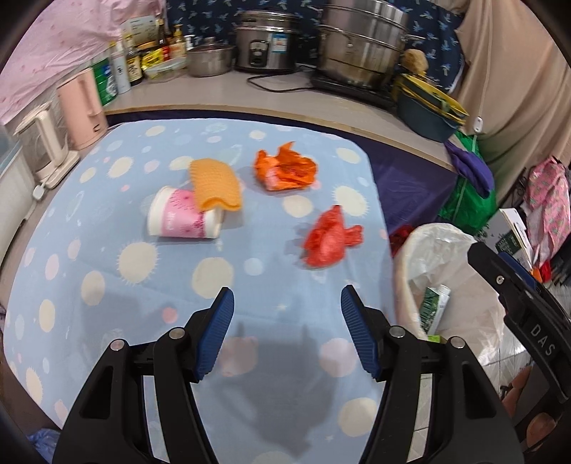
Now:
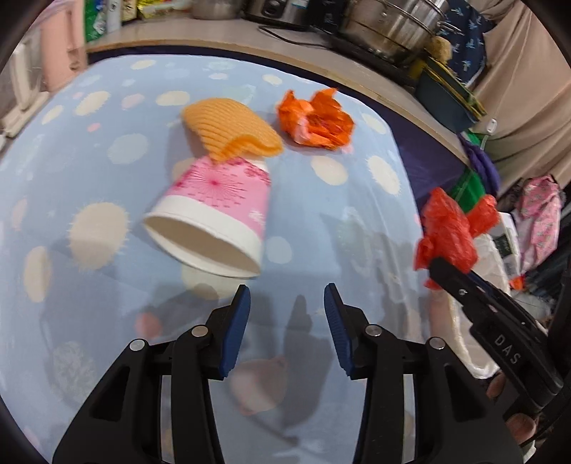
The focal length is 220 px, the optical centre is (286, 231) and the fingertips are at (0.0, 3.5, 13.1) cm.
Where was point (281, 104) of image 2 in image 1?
[255, 162]
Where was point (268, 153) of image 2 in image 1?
[233, 209]
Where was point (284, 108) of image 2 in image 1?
[256, 165]
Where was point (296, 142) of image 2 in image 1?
[268, 189]
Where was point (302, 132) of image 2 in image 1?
[271, 181]
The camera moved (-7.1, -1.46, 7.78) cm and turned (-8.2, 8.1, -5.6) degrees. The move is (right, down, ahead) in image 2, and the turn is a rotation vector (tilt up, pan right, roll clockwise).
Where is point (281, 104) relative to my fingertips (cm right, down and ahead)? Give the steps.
Same point in image 1: (255, 162)
Lens distortion: large, but it has little effect on this depth
Corrected for the turn = (255, 162) rotated by (8.2, -8.1, 5.6) degrees = (229, 118)
Parallax in x = 229 - 281 = -52 px
Pixels from centre = 229 - 286 = -57 px
Depth = (focal length * move right - pixels from centre * move ahead) / parallax = (220 * (-7.1) - (-57) * 7.78) / (-52) = (-1562 - (-443.46)) / (-52) = -1118.54 / (-52) = 21.5 cm
Right of the camera: about -0.5 cm
Down from the camera: about -14.1 cm
Offset = (right, down, depth) - fingertips = (-0.5, -14.1, 21.5) - (0.0, 3.5, 13.1) = (-0.5, -17.6, 8.4) cm
Between the fingers? no
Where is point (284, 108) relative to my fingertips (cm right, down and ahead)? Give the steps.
Same point in image 1: (256, 165)
Lens distortion: large, but it has little effect on this depth
Corrected for the turn = (256, 165) rotated by (8.2, -8.1, 5.6) degrees = (230, 122)
Parallax in x = 230 - 284 = -54 px
Pixels from centre = 230 - 286 = -56 px
Depth = (focal length * move right - pixels from centre * move ahead) / parallax = (220 * (-7.1) - (-56) * 7.78) / (-54) = (-1562 - (-435.68)) / (-54) = -1126.32 / (-54) = 20.9 cm
Right of the camera: about -0.2 cm
Down from the camera: about -13.2 cm
Offset = (right, down, depth) - fingertips = (-0.2, -13.2, 20.9) - (0.0, 3.5, 13.1) = (-0.2, -16.7, 7.8) cm
Between the fingers? no
